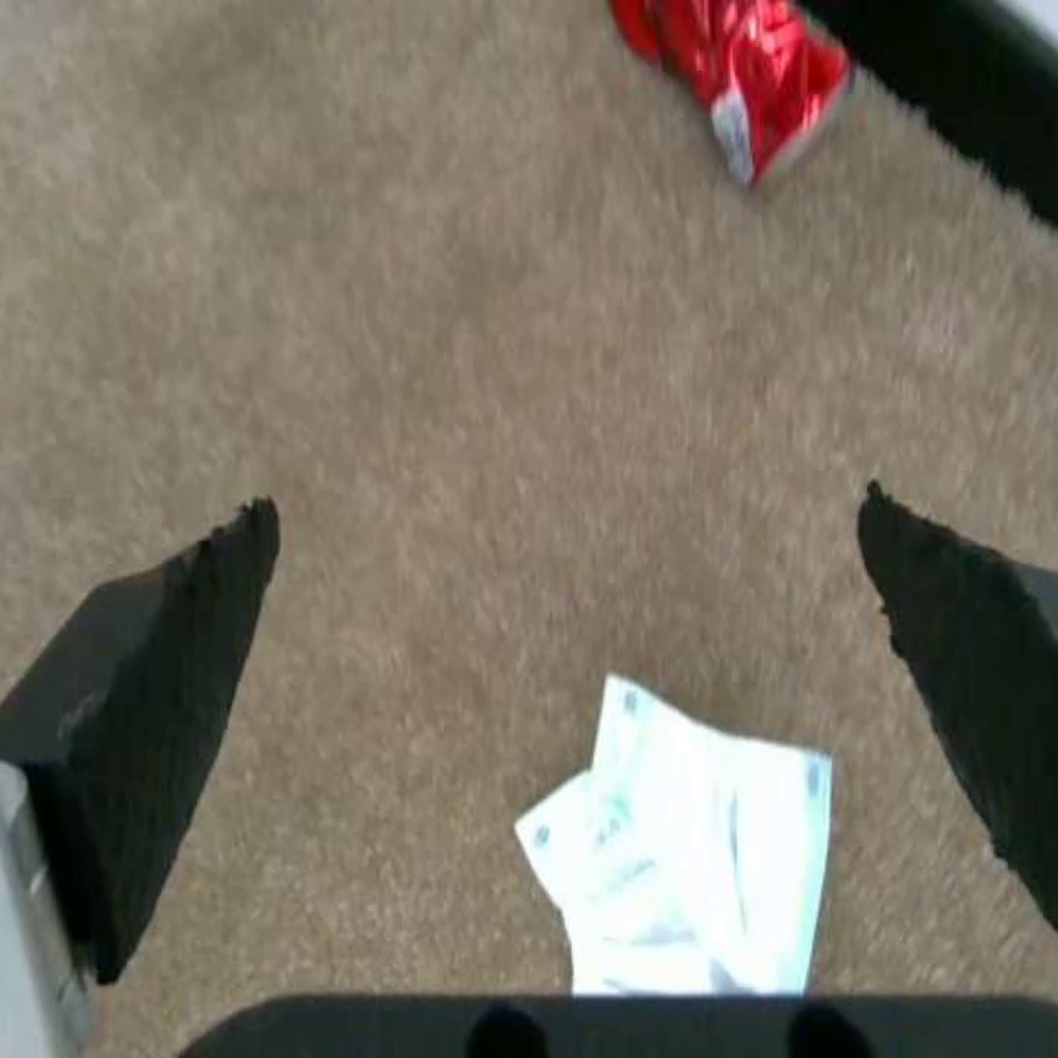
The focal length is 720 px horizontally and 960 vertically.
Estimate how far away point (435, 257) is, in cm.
34.7
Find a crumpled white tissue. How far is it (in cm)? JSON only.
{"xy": [685, 861], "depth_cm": 25.9}
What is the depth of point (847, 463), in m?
0.310
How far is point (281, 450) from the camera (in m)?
0.330
